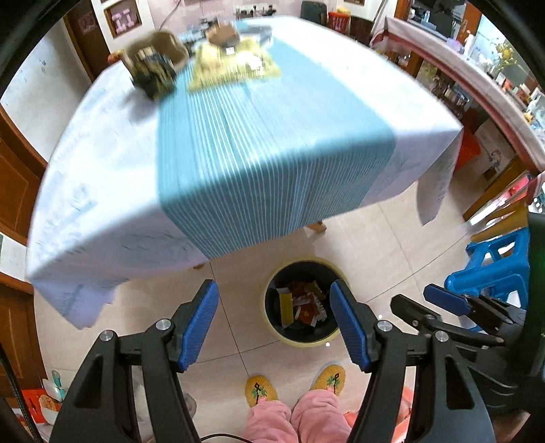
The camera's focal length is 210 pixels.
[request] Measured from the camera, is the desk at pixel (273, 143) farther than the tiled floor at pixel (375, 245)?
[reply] no
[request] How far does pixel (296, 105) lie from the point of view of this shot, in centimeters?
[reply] 18.0 centimeters, roughly.
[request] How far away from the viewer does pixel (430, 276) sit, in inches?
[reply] Roughly 28.4 inches from the viewpoint.
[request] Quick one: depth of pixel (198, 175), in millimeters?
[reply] Depth: 148 millimeters.
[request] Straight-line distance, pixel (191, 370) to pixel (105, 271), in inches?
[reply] Somewhere around 26.0 inches.
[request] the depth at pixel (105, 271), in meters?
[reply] About 0.178 meters.
